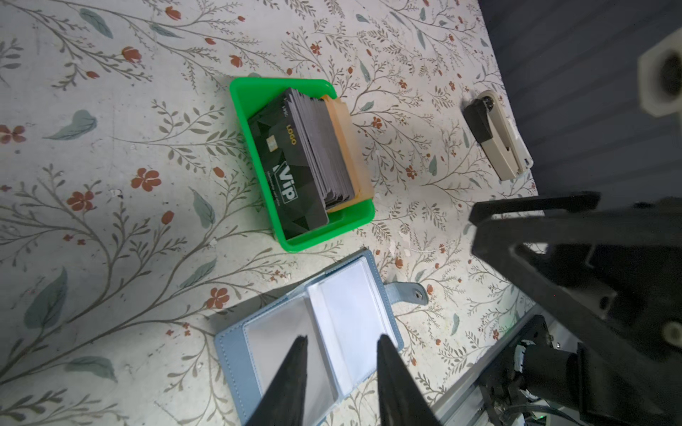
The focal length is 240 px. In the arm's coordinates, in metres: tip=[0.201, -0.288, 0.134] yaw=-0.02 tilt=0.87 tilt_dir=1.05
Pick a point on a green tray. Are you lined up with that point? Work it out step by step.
Green tray: pixel (254, 88)
Going straight down, the gripper lands at: (269, 319)
Offset right in the picture ~ -0.030 m
Offset up in the picture ~ 0.164 m
Picture right, in the arm's axes = (cos(yaw), sin(yaw)) = (cos(-0.02), sin(-0.02)) = (1.000, -0.020)
Picture up, in the arm's axes = (-sin(yaw), cos(yaw)) = (0.020, 1.000)
Move = offset right * picture right + offset up * picture up = -0.030 * (1.000, -0.020) + 0.164 * (0.020, 1.000) = (-0.027, 0.165) m
New position = tip + move = (0.201, -0.288) + (-0.027, 0.165) = (0.174, -0.123) m
Length of the move = sqrt((-0.027)**2 + 0.165**2) = 0.167 m
Lined up (within 0.02 m)? 0.167 >= 0.02, so no
